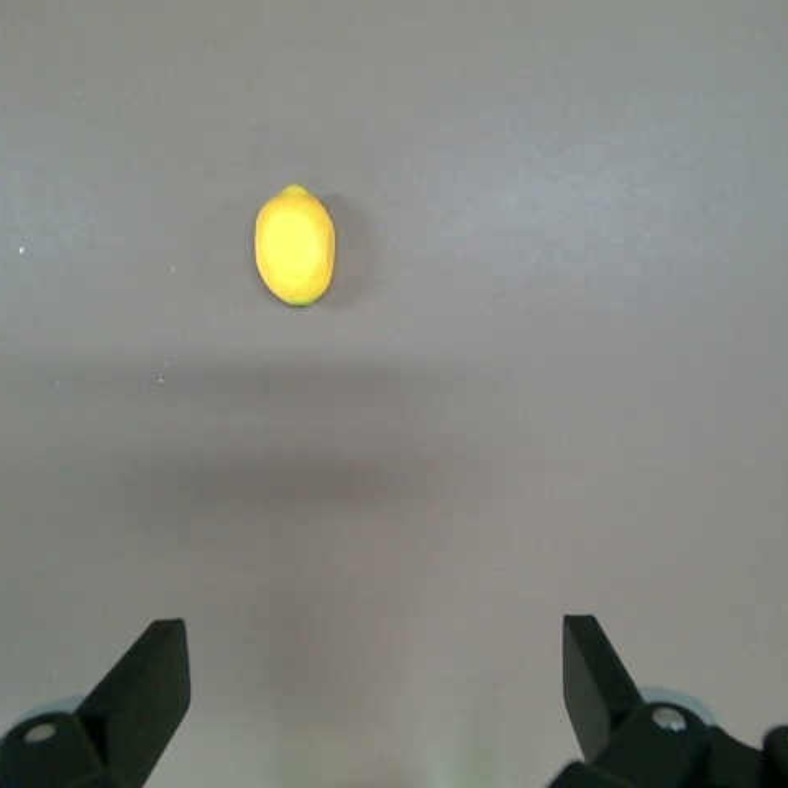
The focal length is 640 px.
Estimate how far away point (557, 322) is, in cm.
52.9
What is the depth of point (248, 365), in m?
0.548
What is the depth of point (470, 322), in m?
0.532
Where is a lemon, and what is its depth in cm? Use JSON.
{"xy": [294, 225], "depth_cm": 47.0}
